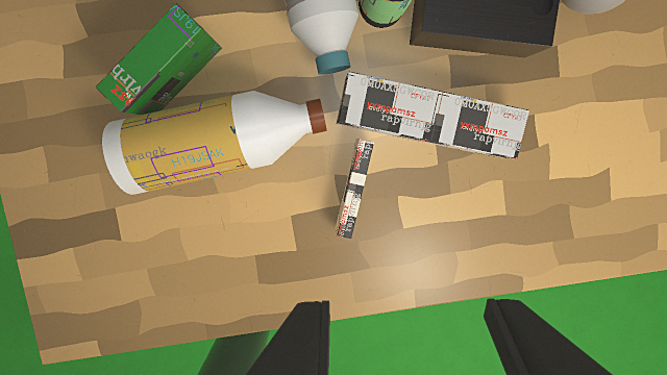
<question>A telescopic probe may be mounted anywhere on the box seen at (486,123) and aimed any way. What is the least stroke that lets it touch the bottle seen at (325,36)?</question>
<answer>Around 0.5 centimetres</answer>
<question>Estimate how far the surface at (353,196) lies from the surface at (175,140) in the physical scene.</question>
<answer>Around 16.1 centimetres</answer>
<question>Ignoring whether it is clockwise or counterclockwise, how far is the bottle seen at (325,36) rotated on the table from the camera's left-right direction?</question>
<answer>Around 78°</answer>
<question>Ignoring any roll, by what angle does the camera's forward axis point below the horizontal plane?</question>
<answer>Around 83°</answer>
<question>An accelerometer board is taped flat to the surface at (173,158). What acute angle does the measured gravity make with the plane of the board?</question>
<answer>Around 71°</answer>
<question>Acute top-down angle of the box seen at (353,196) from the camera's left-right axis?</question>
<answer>Around 77°</answer>
